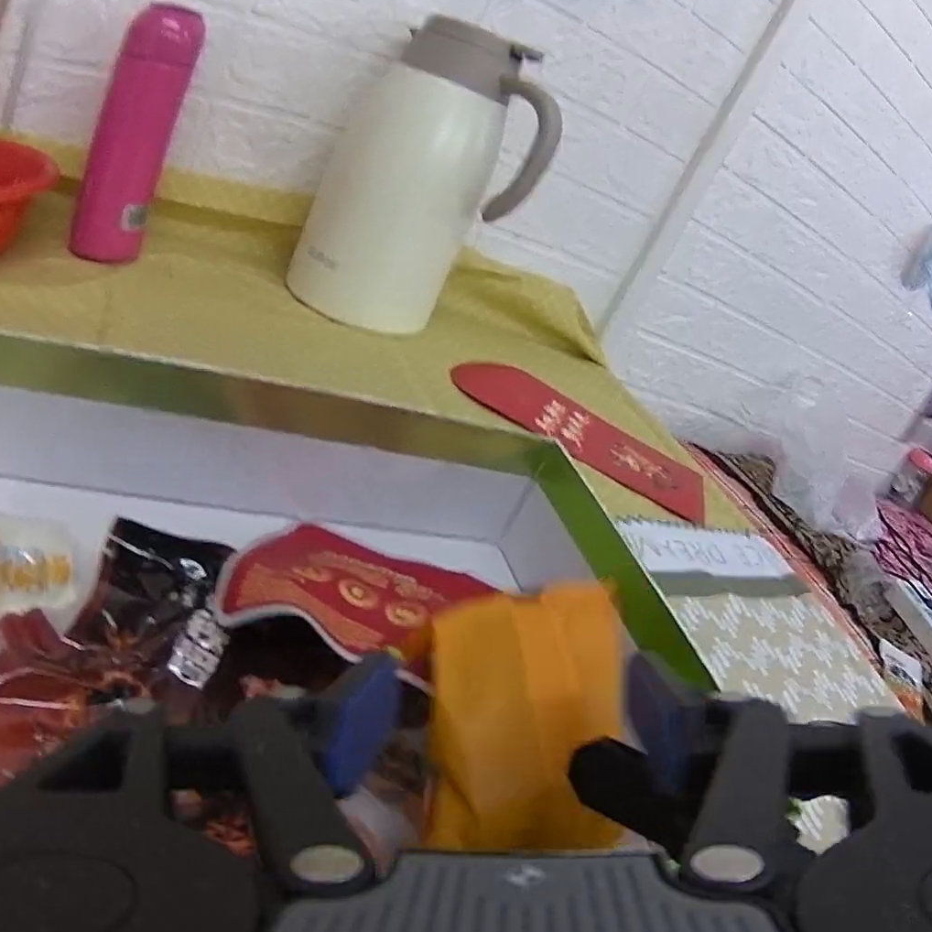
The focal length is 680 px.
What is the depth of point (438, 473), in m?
0.317
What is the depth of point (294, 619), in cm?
20.9
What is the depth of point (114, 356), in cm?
22.0
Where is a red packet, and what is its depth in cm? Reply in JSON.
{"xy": [511, 393], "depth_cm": 54.4}
